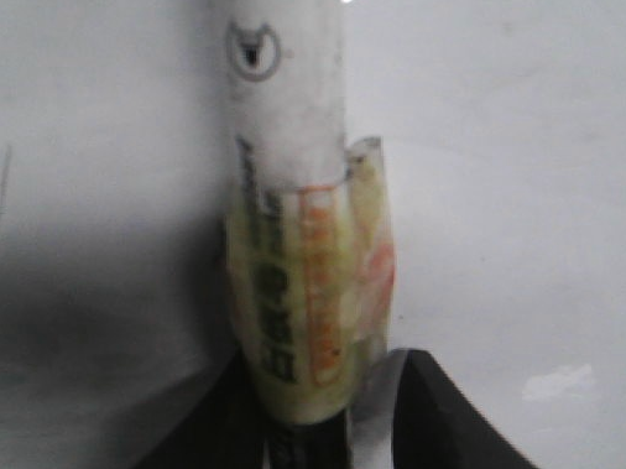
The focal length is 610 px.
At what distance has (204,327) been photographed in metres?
0.12

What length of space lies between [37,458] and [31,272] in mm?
42

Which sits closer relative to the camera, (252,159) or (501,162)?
(252,159)

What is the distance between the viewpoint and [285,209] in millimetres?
75

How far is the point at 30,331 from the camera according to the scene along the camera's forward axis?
4.37 inches

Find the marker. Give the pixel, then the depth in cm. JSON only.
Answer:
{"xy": [291, 196], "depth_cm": 7.4}

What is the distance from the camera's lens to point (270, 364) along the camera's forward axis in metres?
0.09

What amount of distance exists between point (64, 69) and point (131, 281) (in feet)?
0.12

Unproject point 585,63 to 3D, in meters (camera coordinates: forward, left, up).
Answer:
(0.103, -0.047, 0.029)

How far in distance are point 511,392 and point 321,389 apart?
63 millimetres

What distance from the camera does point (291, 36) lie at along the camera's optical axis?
0.222 feet

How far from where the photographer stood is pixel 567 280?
0.402 ft

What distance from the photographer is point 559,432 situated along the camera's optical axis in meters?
0.14

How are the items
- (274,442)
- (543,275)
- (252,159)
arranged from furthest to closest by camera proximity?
1. (543,275)
2. (274,442)
3. (252,159)

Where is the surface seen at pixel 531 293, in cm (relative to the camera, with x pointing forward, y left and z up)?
(12.3, -4.4, -1.2)

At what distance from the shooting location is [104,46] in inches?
3.59

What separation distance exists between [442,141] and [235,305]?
0.150ft

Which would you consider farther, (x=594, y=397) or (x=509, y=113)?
(x=594, y=397)
